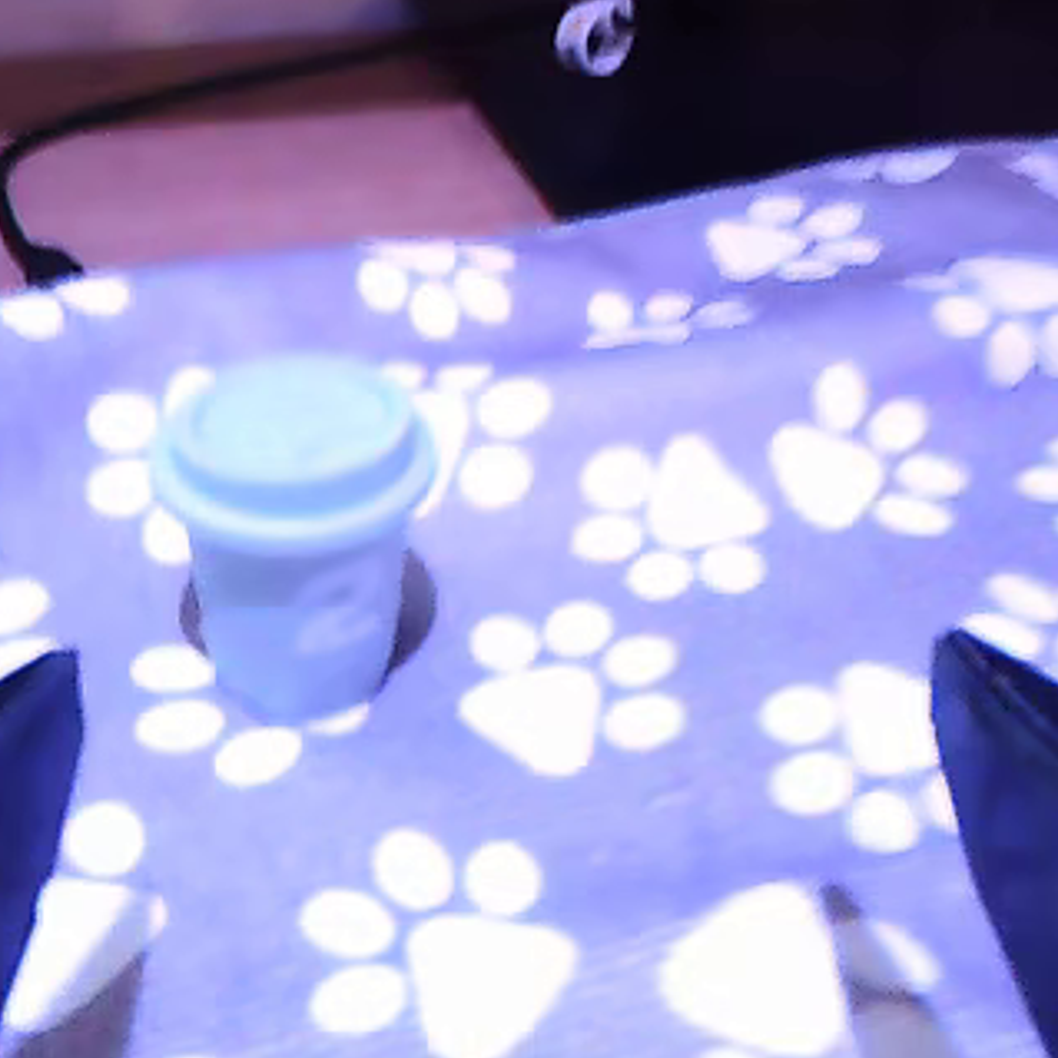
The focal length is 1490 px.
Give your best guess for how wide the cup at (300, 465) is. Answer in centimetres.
I'd estimate 3 cm.
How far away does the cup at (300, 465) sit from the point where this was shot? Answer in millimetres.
That's 180 mm.
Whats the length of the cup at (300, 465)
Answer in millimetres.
I'd say 47 mm.
